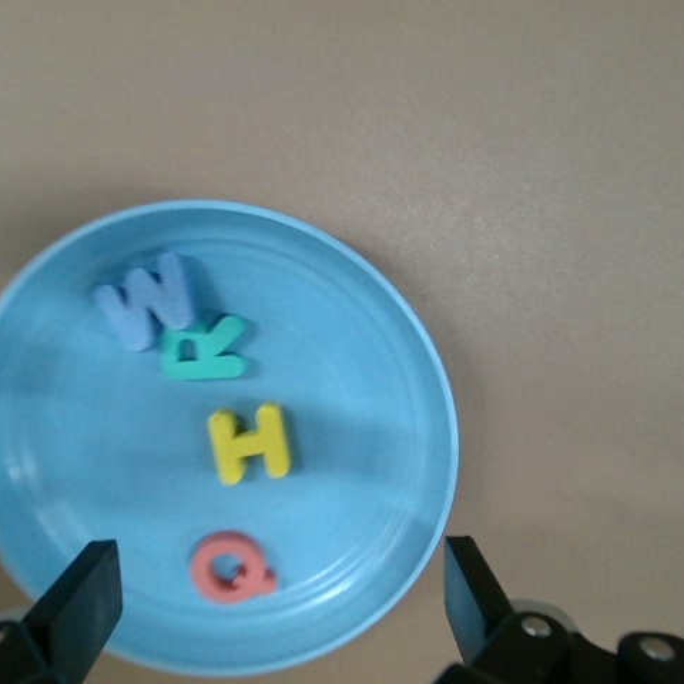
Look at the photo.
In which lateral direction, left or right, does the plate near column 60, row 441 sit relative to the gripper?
Confirmed: left.
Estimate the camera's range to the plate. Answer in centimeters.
The depth is 23.7cm.
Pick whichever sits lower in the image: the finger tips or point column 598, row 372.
In the image, the finger tips appear lower than point column 598, row 372.
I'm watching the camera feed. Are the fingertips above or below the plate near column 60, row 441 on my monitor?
In the picture, the fingertips are below the plate near column 60, row 441.
